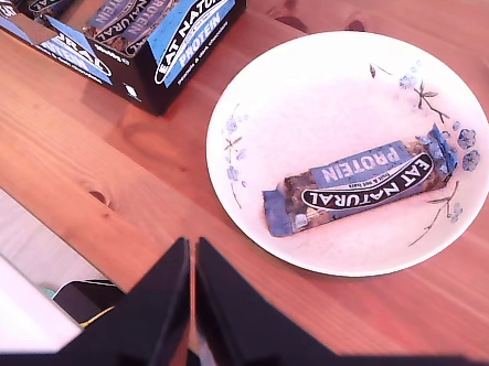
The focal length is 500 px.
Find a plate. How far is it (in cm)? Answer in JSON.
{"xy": [327, 96], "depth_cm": 40.4}
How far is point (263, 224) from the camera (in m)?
0.360
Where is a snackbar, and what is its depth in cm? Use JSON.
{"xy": [399, 170], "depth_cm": 34.5}
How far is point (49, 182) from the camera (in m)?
0.429
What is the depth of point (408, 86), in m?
0.386
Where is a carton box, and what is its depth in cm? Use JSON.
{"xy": [148, 78], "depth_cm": 38.6}
